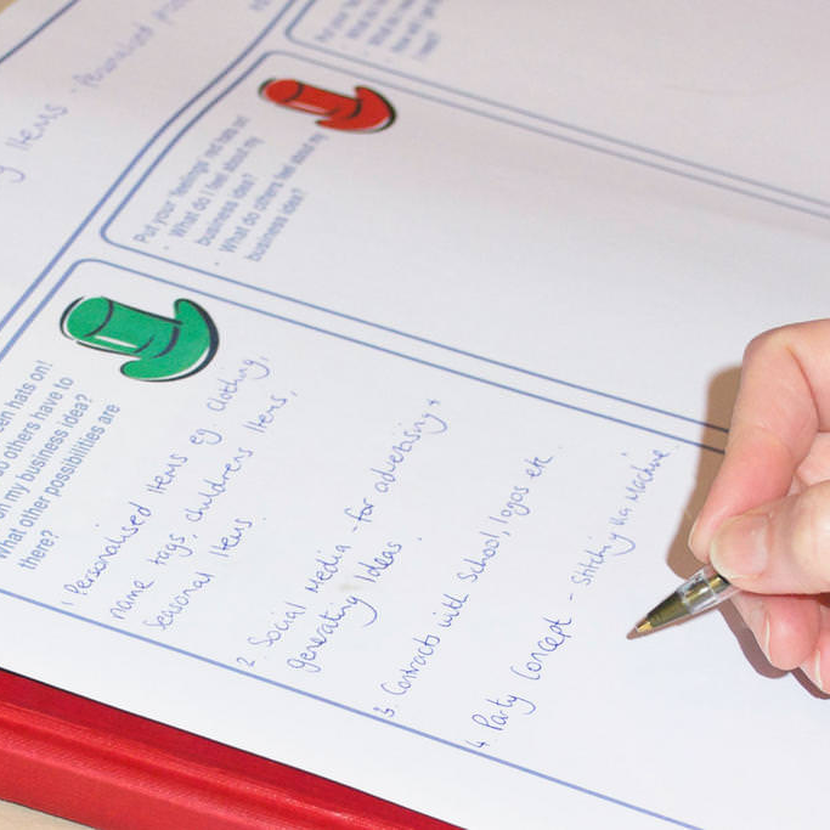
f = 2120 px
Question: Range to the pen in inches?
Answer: 18 in.

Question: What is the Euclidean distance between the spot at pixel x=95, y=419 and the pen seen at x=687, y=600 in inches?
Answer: 6 in.

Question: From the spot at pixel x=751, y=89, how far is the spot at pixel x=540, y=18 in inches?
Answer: 3 in.

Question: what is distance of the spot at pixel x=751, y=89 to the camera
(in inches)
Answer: 24 in.

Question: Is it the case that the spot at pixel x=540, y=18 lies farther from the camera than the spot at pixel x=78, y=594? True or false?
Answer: True.

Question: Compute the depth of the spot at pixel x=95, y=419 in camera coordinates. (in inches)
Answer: 19 in.

